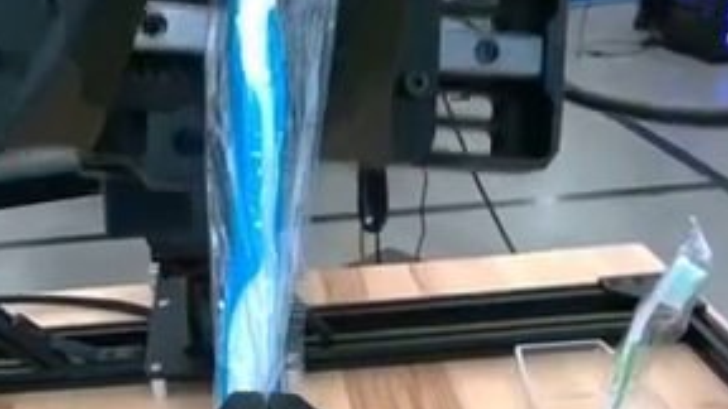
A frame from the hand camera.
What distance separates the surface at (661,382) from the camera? roughly 64.7cm
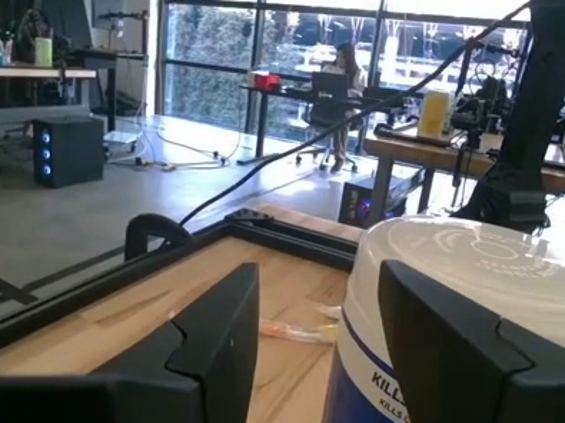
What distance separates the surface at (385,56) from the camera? roughly 422.8cm
